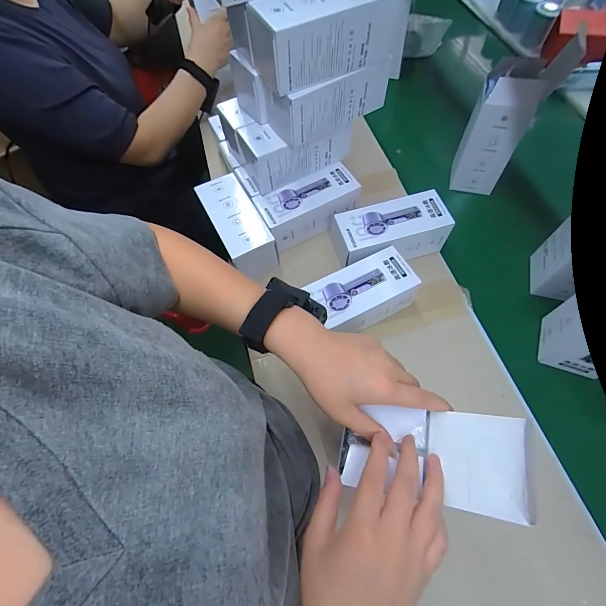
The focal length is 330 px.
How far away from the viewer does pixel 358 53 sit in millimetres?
414

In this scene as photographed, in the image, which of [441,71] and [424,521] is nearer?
[424,521]

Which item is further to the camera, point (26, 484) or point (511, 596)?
point (511, 596)

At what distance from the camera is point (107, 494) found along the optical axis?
136 millimetres

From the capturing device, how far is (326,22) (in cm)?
36.3

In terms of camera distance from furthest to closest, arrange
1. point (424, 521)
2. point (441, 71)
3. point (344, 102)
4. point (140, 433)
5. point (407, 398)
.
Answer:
point (441, 71) > point (344, 102) > point (407, 398) > point (424, 521) > point (140, 433)

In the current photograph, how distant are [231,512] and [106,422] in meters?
0.075

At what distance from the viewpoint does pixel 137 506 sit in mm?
142

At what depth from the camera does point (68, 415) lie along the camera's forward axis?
5.44 inches

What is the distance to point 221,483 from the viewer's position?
0.167 m

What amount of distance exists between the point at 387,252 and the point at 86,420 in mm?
409

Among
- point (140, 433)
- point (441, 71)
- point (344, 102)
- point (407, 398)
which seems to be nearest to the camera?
point (140, 433)

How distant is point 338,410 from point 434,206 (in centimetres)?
37.0

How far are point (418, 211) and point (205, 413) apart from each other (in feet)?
1.448

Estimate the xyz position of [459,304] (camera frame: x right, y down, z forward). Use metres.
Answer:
(0.230, 0.002, 0.494)

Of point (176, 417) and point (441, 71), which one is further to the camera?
point (441, 71)

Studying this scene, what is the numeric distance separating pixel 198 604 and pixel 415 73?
3.342 ft

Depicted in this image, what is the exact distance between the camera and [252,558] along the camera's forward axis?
0.171 metres

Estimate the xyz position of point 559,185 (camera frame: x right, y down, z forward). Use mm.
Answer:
(662, -302, 863)

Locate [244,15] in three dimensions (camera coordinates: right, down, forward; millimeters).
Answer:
(-67, -330, 384)

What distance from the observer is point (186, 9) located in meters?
0.738

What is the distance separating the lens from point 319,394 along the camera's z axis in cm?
27.0

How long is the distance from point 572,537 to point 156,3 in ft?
4.003
